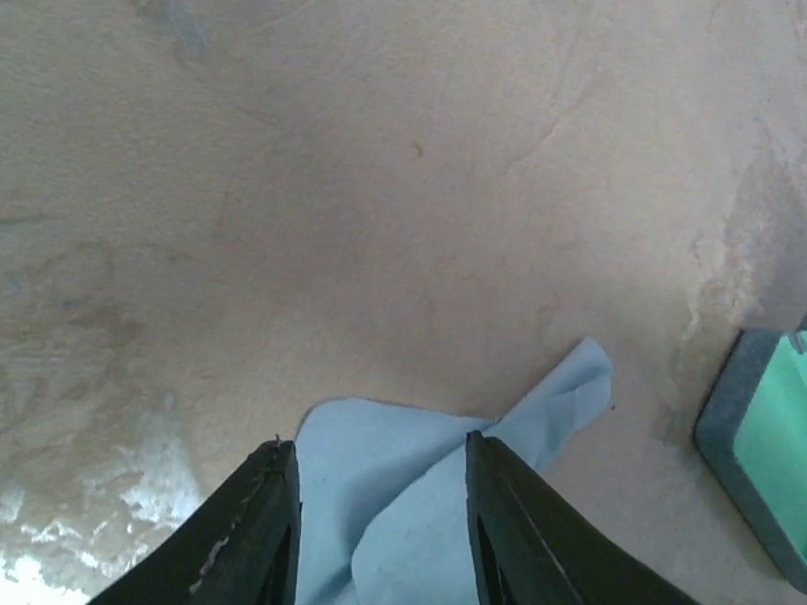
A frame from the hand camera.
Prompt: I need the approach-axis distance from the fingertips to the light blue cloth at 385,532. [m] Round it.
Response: Looks like 0.03 m.

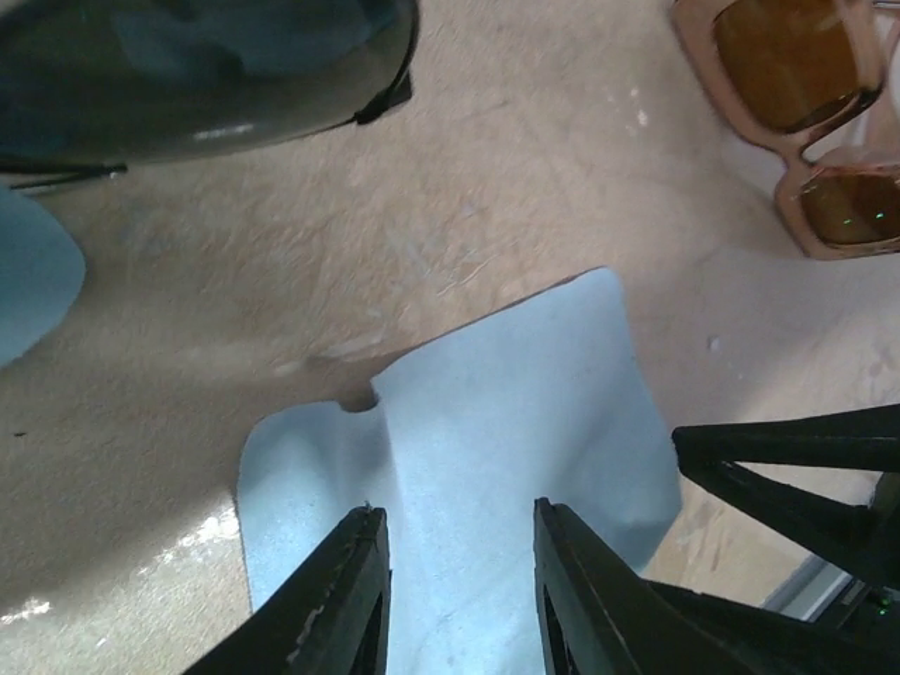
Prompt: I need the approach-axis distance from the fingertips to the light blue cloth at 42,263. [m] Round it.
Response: Looks like 0.01 m.

